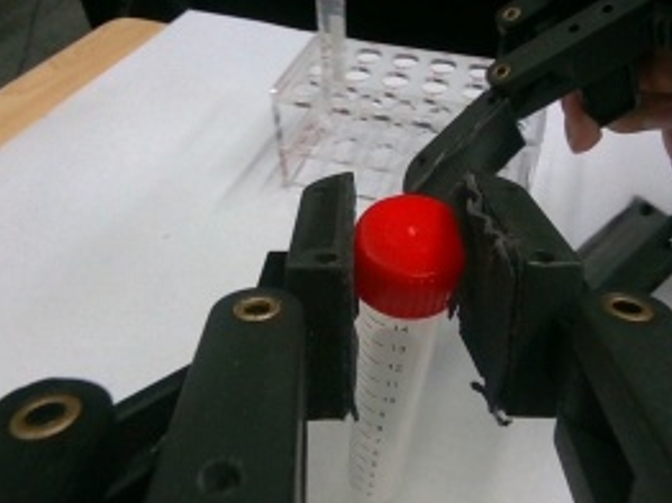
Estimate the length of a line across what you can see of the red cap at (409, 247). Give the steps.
Physical size ≈ 2.1 cm
Endpoints: (409, 196), (409, 316)
Size in the image = 316 - 196 = 120 px
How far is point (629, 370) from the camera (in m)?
0.059
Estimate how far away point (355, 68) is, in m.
0.342
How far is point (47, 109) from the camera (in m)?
0.472
